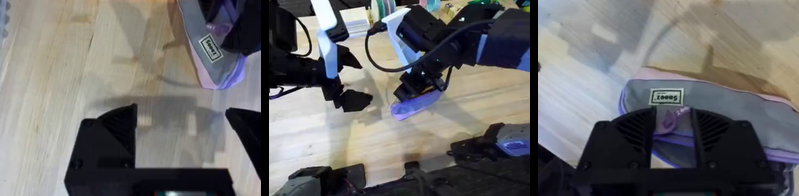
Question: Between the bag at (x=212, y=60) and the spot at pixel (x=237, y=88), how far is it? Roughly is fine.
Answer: 8 cm

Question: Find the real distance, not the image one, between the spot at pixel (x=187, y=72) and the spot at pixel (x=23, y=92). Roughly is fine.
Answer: 29 cm

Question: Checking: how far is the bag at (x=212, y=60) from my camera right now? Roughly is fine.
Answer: 29 cm

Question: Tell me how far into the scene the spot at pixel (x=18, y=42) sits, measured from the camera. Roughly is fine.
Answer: 37 cm

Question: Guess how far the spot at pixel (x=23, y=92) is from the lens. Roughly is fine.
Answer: 35 cm

